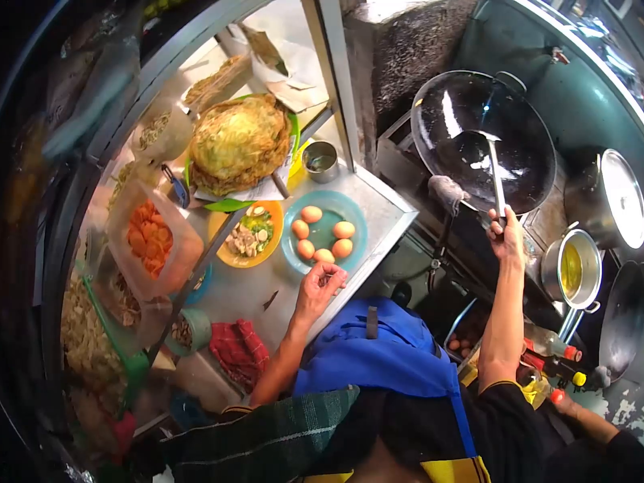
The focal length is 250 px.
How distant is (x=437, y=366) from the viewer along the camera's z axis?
271mm

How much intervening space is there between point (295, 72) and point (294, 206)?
0.337 metres

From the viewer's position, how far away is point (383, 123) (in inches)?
26.56

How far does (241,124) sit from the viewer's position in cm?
30.8

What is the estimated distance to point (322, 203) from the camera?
639 mm

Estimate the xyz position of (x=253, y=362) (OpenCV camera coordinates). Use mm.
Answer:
(-198, 331, 612)

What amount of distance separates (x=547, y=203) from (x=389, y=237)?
21.94 inches

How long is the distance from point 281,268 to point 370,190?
31.2 cm

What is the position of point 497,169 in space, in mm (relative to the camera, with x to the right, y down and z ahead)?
(436, -189, 489)

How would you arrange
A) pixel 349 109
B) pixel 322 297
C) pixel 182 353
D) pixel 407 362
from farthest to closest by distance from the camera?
pixel 182 353, pixel 322 297, pixel 349 109, pixel 407 362

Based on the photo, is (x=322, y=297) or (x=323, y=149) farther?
(x=323, y=149)

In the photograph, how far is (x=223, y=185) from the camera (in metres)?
0.349

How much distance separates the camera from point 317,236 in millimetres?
637

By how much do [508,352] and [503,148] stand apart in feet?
2.038

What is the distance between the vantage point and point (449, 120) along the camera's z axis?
1.806 ft

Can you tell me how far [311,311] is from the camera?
0.446 m

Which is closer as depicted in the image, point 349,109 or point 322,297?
point 349,109

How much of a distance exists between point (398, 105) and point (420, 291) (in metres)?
0.949

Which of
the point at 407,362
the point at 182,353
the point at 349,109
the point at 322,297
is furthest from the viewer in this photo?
the point at 182,353

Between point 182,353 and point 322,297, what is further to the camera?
point 182,353

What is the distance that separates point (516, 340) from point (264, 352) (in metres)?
0.606

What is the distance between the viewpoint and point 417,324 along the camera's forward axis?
0.540 m

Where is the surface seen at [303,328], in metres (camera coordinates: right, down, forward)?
(-0.036, 0.162, 0.441)
